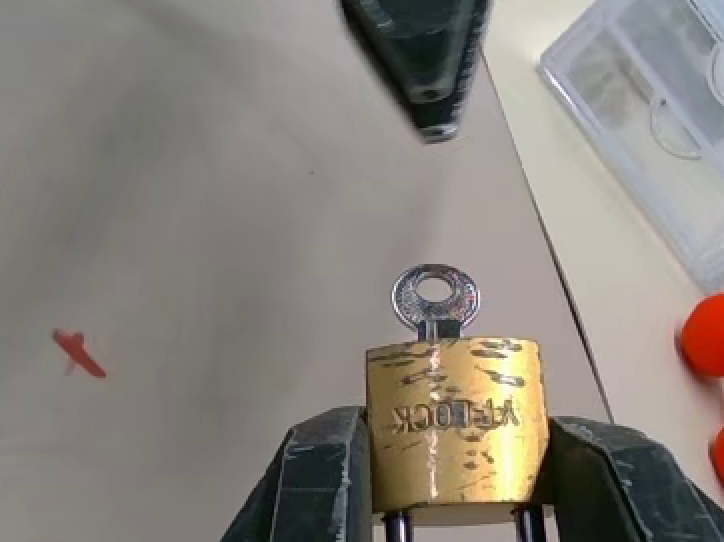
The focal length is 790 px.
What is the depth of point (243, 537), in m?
0.073
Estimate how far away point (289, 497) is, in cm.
7.8
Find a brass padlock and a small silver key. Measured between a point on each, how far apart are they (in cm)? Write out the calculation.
Brass padlock: at (459, 423), depth ~ 9.8 cm
Small silver key: at (435, 293), depth ~ 11.5 cm
Offset in the image plane ~ 1.8 cm
Depth offset = 11.5 - 9.8 = 1.7 cm
Distance = sqrt(offset in the image plane**2 + depth offset**2) = sqrt(1.8**2 + 1.7**2) = 2.5 cm
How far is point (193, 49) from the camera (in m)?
0.262
